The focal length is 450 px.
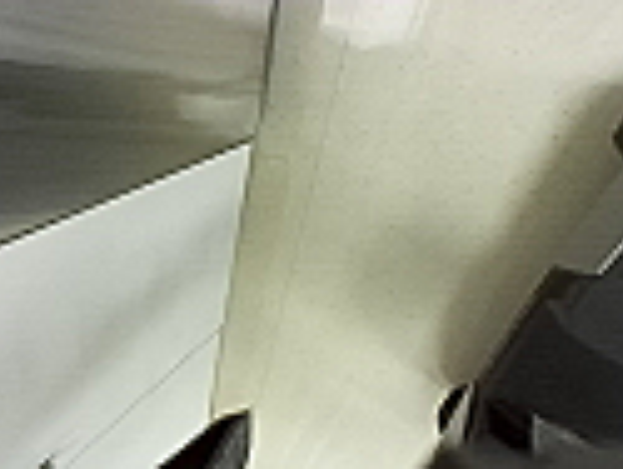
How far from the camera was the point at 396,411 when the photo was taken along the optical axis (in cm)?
104.5

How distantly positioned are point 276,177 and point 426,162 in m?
0.316

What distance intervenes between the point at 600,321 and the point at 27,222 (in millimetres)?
668

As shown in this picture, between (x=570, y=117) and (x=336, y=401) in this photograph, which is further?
(x=336, y=401)

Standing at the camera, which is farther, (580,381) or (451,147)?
(451,147)

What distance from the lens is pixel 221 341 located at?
1.258 metres

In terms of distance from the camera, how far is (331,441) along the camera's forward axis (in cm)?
121.5

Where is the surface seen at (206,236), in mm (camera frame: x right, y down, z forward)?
(-208, 5, 907)

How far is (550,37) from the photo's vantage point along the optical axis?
2.029 feet

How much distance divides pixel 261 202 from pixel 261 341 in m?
0.407

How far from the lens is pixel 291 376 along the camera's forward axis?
46.77 inches

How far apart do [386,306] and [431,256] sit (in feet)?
0.529

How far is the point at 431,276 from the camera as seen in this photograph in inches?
33.89

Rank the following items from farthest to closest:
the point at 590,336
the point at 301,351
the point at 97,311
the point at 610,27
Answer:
the point at 301,351
the point at 97,311
the point at 610,27
the point at 590,336

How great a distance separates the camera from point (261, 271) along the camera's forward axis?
1080 mm

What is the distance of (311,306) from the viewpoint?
1.047 meters

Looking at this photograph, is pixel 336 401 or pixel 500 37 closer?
pixel 500 37

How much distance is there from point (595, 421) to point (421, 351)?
0.417m

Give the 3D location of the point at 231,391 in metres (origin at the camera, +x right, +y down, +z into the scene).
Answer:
(-0.239, 0.474, 1.362)

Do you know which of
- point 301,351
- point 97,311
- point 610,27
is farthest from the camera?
point 301,351

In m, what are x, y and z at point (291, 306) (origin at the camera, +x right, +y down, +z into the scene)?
(-0.047, 0.173, 1.079)

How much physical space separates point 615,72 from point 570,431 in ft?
1.557

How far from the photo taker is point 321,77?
0.802 m
